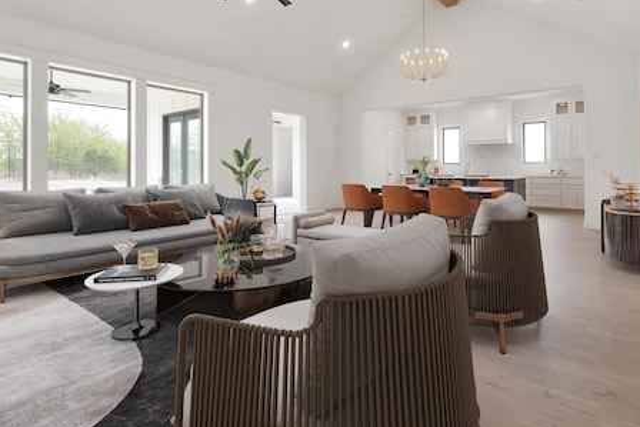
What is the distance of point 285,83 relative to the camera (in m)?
8.25

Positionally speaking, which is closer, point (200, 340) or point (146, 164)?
point (200, 340)

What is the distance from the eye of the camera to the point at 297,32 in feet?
22.3

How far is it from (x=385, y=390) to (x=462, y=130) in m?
10.2

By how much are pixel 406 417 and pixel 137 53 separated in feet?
20.4

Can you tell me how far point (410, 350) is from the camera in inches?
41.4

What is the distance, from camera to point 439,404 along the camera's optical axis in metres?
1.10

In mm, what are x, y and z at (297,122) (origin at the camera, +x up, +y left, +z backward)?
(2369, 582, -10332)

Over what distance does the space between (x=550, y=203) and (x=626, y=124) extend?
332 centimetres

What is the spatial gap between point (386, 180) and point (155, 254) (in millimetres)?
8365

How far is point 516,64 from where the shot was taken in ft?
23.7

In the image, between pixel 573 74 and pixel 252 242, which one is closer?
pixel 252 242

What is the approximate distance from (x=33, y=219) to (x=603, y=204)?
599cm

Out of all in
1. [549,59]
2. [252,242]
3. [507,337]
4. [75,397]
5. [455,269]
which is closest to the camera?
[455,269]

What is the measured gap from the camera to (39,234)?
3901 mm

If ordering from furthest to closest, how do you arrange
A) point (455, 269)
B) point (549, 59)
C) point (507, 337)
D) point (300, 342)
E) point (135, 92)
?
point (549, 59)
point (135, 92)
point (507, 337)
point (455, 269)
point (300, 342)

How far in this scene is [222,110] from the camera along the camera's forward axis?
7.13 m

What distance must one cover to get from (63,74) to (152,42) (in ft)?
4.16

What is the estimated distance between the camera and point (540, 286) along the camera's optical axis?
8.54ft

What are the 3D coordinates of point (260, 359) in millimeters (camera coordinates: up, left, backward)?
(-366, 153, -1073)

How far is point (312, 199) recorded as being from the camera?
9.29m

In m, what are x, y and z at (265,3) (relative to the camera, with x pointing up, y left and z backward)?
(3.10, 0.81, -5.75)

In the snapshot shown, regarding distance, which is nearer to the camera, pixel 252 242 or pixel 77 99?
pixel 252 242
